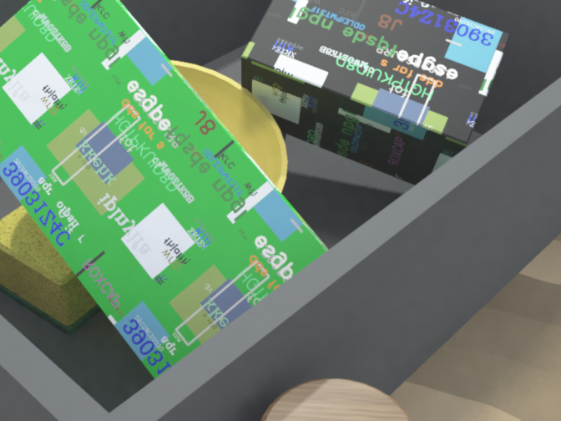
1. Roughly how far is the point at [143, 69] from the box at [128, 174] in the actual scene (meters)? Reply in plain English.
Approximately 0.046 m.
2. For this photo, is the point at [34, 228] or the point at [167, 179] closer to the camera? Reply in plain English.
The point at [167, 179] sits closer.
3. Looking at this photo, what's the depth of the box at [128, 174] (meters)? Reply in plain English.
About 0.377 m from the camera.
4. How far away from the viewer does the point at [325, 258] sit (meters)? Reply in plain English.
Close to 0.333 m.
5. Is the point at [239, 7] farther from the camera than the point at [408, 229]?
yes
